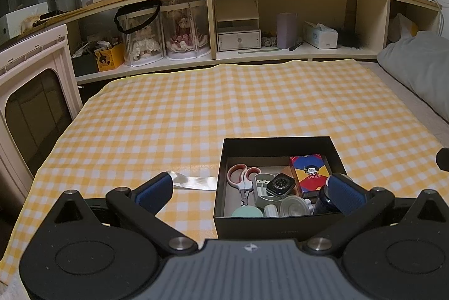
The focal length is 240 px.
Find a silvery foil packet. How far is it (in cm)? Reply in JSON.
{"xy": [196, 179], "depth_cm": 41.6}
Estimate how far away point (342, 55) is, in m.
0.857
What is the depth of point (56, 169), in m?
0.392
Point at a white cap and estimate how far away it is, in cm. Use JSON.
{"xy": [294, 205], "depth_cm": 32.9}
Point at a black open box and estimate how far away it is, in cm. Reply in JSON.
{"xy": [278, 142], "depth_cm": 42.3}
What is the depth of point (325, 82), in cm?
70.9
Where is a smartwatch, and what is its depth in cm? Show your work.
Location: (279, 184)
Endpoints: (271, 179), (290, 192)
Span in the image = sqrt((290 - 271)^2 + (192 - 179)^2) = 23 px
True span ≈ 3.8 cm
Distance from the camera = focal length * true span / span in the image = 240 * 3.8 / 23 = 39.7 cm
